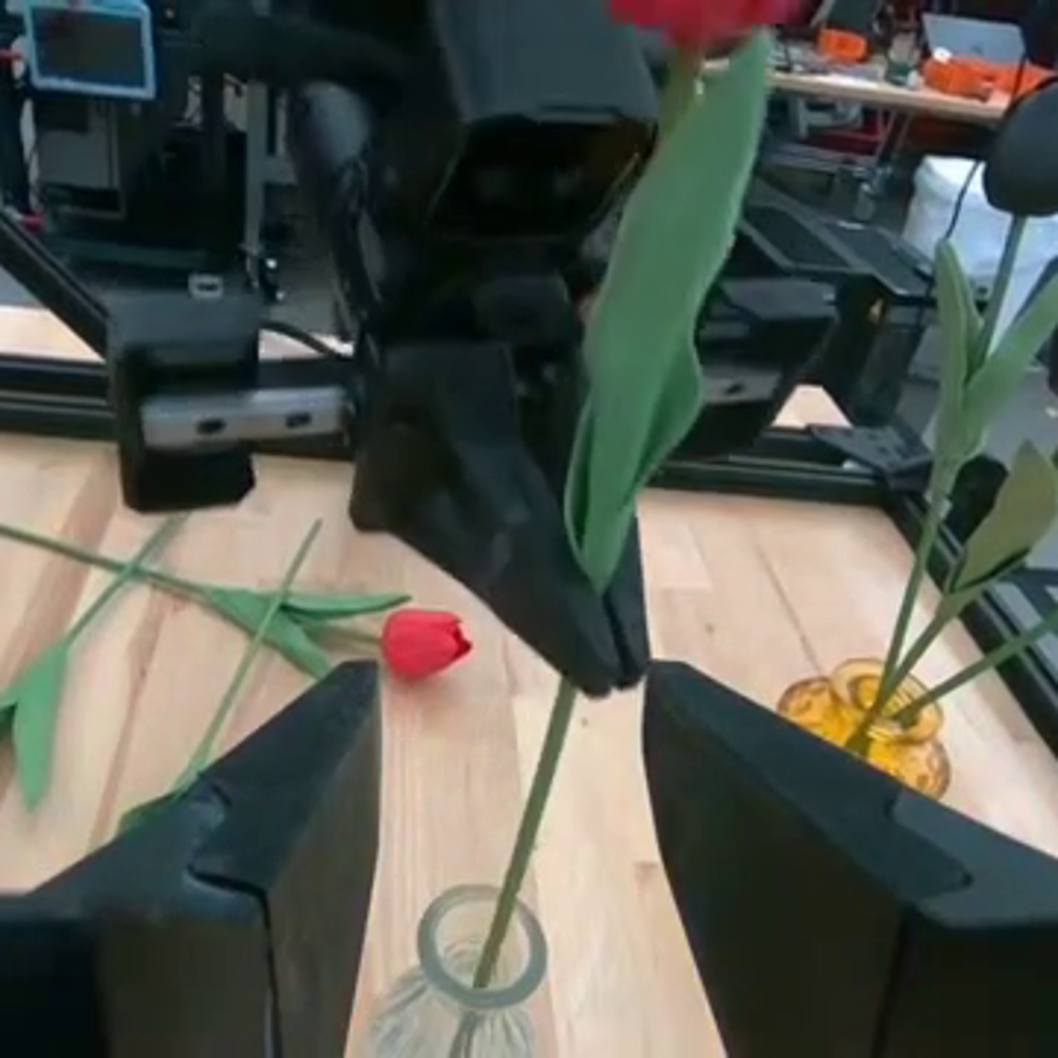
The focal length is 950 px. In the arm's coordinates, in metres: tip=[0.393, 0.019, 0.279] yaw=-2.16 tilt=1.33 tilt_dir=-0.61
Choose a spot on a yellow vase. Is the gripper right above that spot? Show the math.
Yellow vase: at (824, 703)
Where the gripper would land: below the picture
Gap right in the picture ≈ 0.177 m
Gap up in the picture ≈ 0.214 m
Picture right, in the arm's axes = (cos(yaw), sin(yaw)) = (cos(-2.16), sin(-2.16)) = (-0.556, -0.831)
Picture up, in the arm's axes = (-sin(yaw), cos(yaw)) = (0.831, -0.556)
Move = gap right × picture right + gap up × picture up = 0.177 × (-0.556, -0.831) + 0.214 × (0.831, -0.556) = (0.079, -0.266) m
Target = tip + move = (0.393, 0.019) + (0.079, -0.266) = (0.472, -0.247) m
Distance to move = √(0.079² + (-0.266)²) = 0.277 m
Lined up (within 0.02 m)? 0.277 ≥ 0.02, so no
